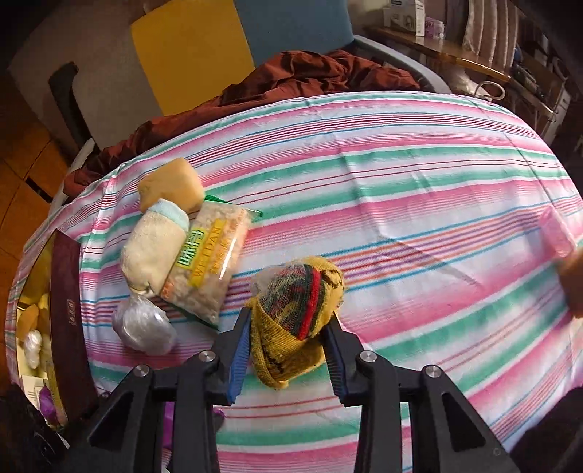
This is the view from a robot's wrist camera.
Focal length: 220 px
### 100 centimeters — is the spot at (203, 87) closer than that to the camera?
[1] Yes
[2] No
1

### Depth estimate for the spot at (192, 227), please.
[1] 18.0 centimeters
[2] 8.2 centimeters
1

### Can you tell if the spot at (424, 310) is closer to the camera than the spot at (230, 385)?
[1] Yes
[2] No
2

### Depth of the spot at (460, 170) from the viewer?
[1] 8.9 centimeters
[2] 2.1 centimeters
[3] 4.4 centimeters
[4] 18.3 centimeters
4

